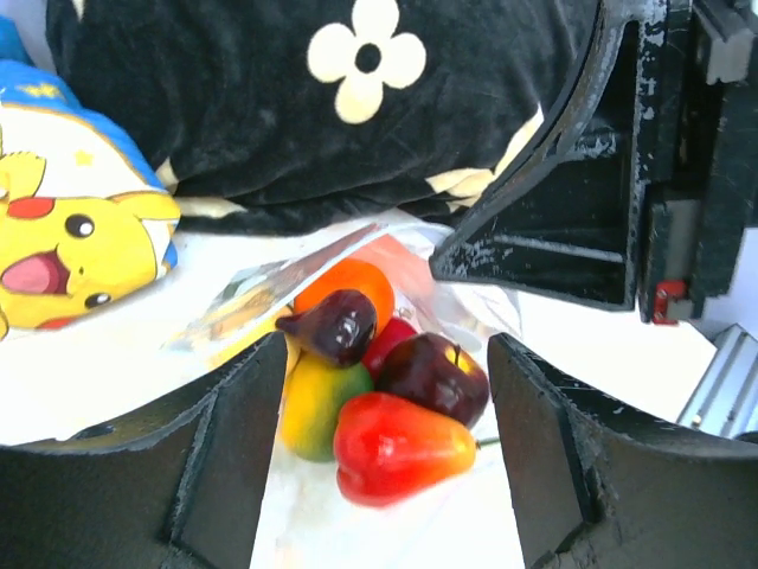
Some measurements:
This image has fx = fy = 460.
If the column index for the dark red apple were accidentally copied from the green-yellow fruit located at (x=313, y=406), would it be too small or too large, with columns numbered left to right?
too small

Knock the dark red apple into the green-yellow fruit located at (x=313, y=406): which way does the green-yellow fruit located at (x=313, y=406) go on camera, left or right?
left

